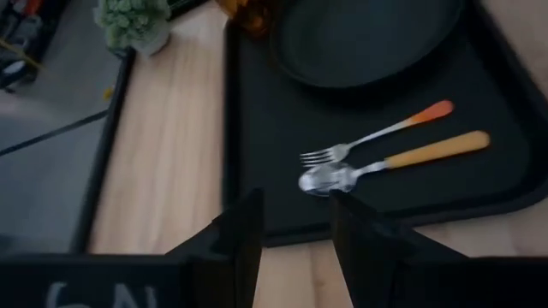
Input: Is the gripper horizontally offset to the right of the spoon at (x=385, y=164)?
Output: no
Input: To avoid the fork at (x=376, y=135), does the gripper go right or left?
Output: left
Input: Moving forward 100 mm, would the gripper's fingertips go farther than the fork at (x=376, y=135)?
Output: no
